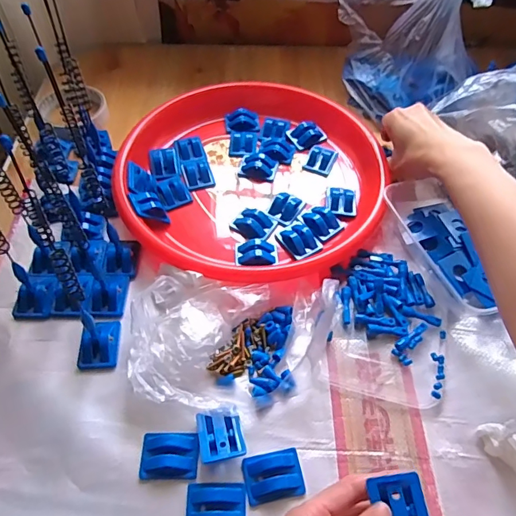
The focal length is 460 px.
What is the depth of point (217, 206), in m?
0.50
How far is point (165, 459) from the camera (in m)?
0.35
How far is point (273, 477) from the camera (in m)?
0.35
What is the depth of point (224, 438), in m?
0.35
